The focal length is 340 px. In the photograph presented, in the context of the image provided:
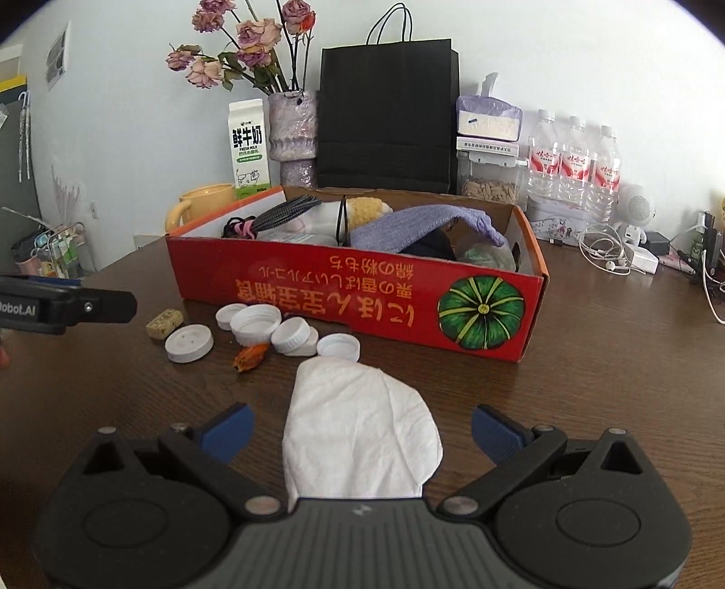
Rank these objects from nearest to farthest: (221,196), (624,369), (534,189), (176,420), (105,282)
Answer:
(176,420), (624,369), (105,282), (221,196), (534,189)

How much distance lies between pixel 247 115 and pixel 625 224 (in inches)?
30.05

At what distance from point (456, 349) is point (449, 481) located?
0.109 m

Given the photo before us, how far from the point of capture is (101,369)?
223mm

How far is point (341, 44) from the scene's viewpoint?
0.530 m

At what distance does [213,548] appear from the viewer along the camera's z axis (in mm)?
41

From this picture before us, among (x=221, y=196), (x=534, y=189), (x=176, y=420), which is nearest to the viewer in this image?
(x=176, y=420)

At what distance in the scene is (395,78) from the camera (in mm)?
463

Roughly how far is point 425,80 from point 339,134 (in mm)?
192

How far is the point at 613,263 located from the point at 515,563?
50.8 centimetres

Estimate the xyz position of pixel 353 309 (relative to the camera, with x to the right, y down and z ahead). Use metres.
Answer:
(-0.008, -0.013, 0.252)

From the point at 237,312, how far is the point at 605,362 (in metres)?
0.310

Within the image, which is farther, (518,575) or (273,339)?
(273,339)

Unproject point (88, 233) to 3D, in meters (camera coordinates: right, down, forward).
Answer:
(-1.461, -0.499, 1.289)

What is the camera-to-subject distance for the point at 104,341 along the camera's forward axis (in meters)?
0.256

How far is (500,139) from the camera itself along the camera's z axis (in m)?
0.440

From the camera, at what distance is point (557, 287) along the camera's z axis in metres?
0.342

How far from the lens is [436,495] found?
0.149m

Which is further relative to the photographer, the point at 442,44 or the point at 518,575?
the point at 442,44

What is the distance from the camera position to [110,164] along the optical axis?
98.3 centimetres

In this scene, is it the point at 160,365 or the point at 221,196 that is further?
the point at 221,196

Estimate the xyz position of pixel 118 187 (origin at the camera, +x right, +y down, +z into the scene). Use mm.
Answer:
(-1015, -576, 1029)

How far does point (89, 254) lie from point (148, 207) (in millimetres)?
776
